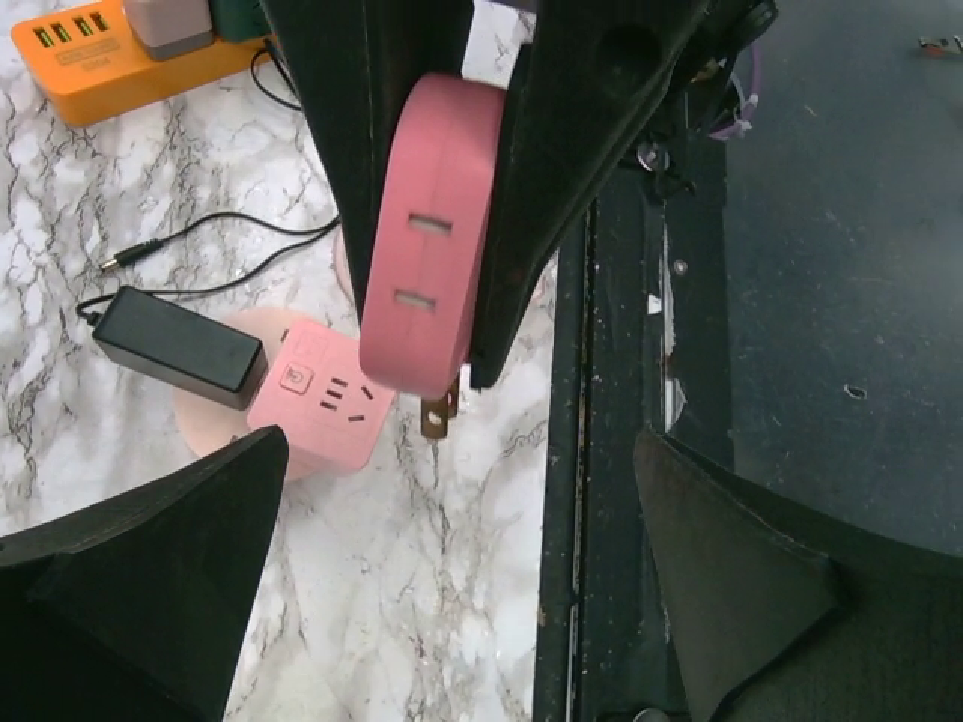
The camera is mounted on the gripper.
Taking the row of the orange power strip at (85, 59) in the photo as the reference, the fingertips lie below it.
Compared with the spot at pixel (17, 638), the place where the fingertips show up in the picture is higher.
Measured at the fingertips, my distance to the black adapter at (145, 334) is 20.2 cm.
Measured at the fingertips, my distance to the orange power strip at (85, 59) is 35.4 cm.
